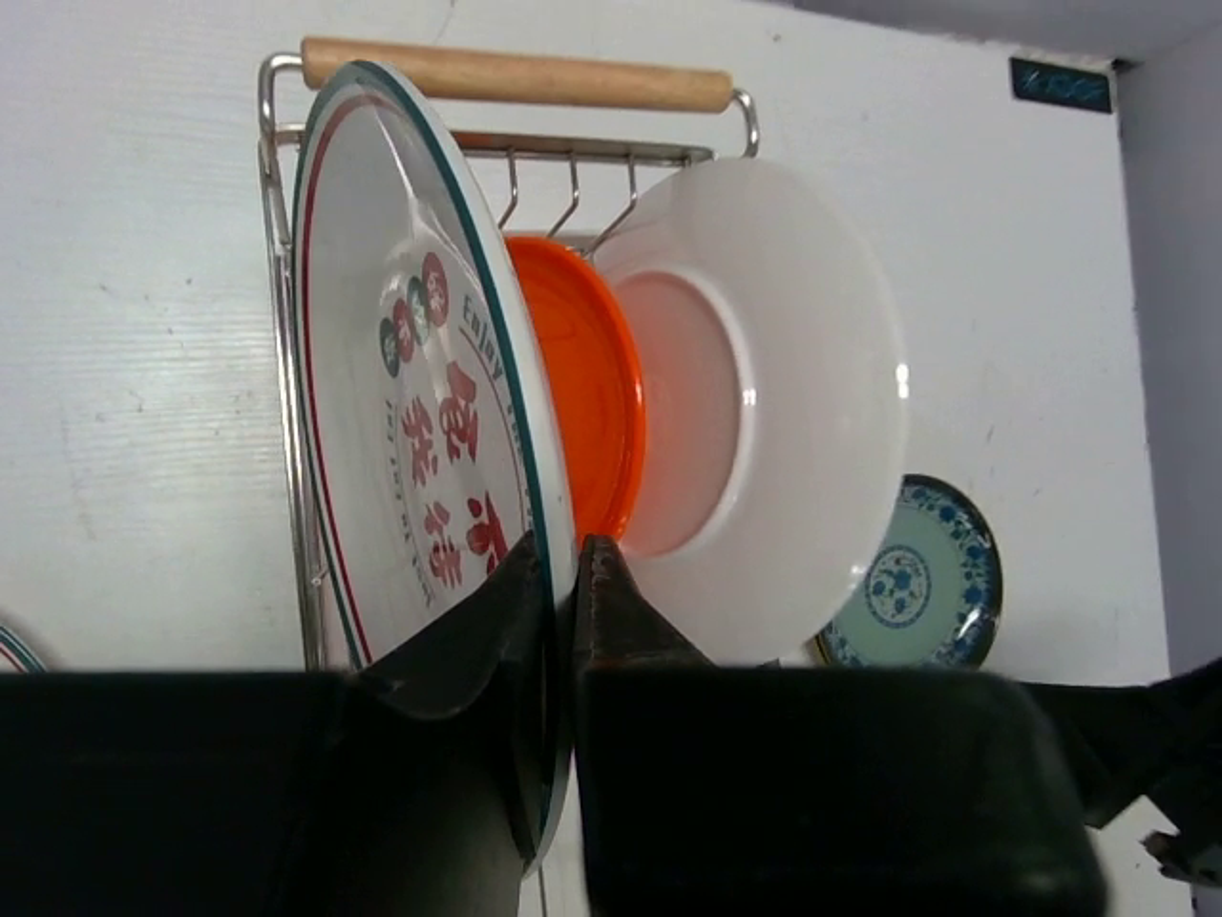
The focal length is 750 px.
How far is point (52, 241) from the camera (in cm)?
34.8
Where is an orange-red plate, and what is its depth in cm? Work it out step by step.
Location: (583, 383)
Edges: (559, 244), (626, 524)
Size in pixels = sqrt((626 - 559)^2 + (524 - 244)^2) = 288 px
Actual size: about 10.8 cm
Depth = focal length * actual size / size in pixels = 750 * 10.8 / 288 = 28.1 cm
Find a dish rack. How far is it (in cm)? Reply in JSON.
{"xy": [516, 77], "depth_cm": 23.7}
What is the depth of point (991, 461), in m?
0.53
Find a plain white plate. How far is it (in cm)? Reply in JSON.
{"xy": [764, 402], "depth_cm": 24.2}
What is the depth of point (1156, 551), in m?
0.58
